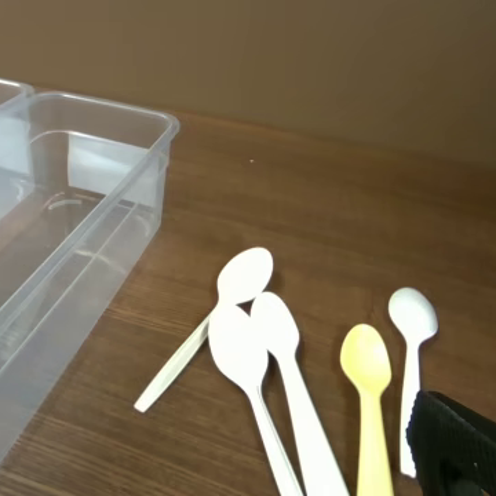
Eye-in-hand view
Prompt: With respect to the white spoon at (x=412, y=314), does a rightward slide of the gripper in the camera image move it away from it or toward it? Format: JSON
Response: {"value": "toward it"}

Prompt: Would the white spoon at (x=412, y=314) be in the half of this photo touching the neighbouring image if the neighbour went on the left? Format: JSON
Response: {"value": "no"}

